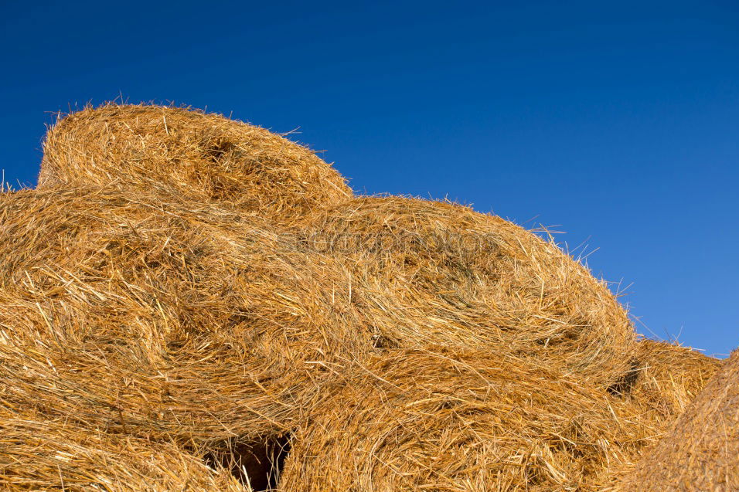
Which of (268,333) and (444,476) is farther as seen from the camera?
(268,333)

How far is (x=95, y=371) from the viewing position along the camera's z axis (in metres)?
2.90

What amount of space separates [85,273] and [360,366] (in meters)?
1.38

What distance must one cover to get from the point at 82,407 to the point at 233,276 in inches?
42.4

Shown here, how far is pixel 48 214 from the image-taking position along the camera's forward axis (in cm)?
372

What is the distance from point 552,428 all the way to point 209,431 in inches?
55.3

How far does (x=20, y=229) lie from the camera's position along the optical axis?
3.61m

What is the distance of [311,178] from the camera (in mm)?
5194

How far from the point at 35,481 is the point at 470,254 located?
268cm

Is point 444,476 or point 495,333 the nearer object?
point 444,476

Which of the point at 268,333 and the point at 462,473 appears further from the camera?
the point at 268,333

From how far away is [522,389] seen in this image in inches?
125

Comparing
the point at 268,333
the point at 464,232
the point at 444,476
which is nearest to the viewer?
the point at 444,476

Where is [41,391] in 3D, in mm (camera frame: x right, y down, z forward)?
(-1265, 560, 2758)

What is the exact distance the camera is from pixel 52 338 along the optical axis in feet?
9.82

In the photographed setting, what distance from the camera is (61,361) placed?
9.46 ft

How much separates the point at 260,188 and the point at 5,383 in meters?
2.53

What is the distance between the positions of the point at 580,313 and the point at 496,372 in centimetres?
85

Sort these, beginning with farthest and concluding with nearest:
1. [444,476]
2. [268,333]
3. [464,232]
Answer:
1. [464,232]
2. [268,333]
3. [444,476]

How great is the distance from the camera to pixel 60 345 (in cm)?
296

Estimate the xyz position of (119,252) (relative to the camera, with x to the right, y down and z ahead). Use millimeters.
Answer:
(-1237, 31, 3538)

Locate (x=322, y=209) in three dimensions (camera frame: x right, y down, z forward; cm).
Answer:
(-30, -23, 458)

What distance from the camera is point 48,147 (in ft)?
16.1
